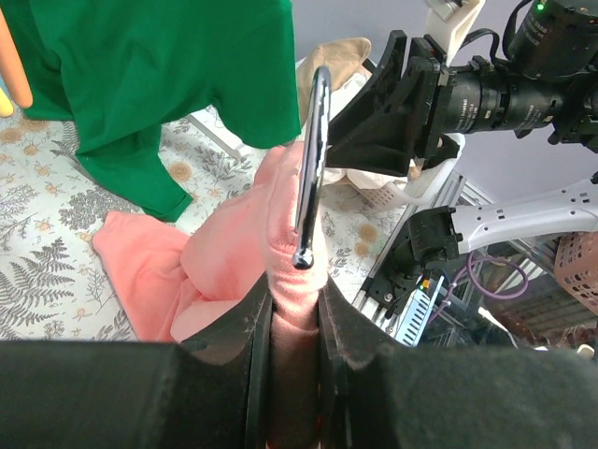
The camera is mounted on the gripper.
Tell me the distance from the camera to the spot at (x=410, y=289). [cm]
62.8
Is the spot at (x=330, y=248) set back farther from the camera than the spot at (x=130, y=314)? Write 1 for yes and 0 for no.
1
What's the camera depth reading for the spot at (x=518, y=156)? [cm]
76.8
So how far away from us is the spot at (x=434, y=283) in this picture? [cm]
68.5
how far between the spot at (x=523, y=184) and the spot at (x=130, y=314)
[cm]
82.2
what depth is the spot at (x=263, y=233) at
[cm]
12.2
